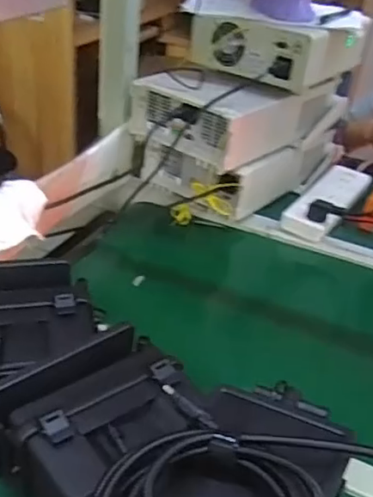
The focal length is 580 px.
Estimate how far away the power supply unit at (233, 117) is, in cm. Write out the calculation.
Endpoints: (130, 88), (331, 105)
Actual size ≈ 35.3 cm
Size in the image = √((331 − 130)² + (105 − 88)²) = 202 px
Distance = focal length × actual size / size in the image = 580 × 35.3 / 202 = 101.4 cm
